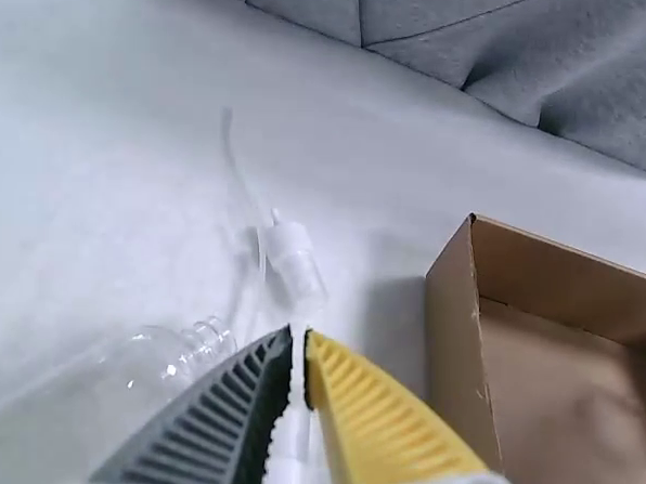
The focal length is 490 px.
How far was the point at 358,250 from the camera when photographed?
283mm

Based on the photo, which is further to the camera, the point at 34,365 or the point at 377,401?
the point at 34,365

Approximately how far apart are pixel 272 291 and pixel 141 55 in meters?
0.22

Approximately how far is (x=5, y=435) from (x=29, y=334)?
4.1 centimetres

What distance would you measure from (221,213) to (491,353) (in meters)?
0.17

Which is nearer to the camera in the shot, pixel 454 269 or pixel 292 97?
pixel 454 269

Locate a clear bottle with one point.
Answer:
(169, 358)

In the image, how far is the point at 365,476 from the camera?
8.4 centimetres

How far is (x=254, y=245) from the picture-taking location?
263 millimetres

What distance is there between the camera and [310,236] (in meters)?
0.28

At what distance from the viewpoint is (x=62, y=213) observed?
242 mm

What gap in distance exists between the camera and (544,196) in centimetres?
38.2

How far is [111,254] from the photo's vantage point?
9.22 inches

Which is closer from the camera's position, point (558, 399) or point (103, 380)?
point (103, 380)

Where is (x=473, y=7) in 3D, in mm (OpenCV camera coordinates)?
(109, -171, 356)

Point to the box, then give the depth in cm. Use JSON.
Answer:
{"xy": [548, 340], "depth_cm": 27.9}

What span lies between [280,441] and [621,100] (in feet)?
1.24

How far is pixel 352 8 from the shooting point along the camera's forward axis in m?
0.40

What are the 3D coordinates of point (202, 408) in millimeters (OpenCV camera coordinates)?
(-24, 33, 96)
